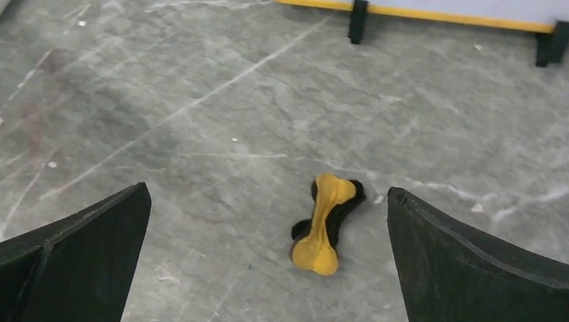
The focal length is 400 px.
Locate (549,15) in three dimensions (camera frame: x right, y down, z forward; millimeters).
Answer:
(201, -111, 301)

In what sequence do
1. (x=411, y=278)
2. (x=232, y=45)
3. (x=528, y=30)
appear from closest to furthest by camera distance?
(x=411, y=278) → (x=528, y=30) → (x=232, y=45)

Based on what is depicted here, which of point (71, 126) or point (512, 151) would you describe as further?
point (71, 126)

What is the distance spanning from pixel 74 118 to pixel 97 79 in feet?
0.138

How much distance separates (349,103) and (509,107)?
0.418 feet

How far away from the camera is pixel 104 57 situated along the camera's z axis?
14.95 inches

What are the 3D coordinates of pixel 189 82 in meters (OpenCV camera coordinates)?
(-0.086, -0.072, 0.363)

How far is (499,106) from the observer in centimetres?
32.2

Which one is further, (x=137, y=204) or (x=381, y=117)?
(x=381, y=117)

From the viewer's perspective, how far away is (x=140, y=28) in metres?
0.381

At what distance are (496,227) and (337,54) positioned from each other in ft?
0.615

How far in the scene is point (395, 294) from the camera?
0.306 meters

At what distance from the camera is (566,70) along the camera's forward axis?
1.052 feet

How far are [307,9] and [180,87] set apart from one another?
0.442ft

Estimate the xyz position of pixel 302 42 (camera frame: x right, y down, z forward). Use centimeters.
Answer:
(1.6, -10.6, 35.5)

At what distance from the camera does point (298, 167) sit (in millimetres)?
334

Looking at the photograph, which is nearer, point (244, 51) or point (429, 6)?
point (429, 6)

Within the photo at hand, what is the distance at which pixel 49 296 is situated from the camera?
87 millimetres

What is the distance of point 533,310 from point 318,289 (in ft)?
0.861

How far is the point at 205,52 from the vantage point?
0.366 meters

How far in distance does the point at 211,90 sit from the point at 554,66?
11.26 inches

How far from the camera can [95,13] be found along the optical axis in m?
0.391

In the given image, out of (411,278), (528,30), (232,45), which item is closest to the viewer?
(411,278)
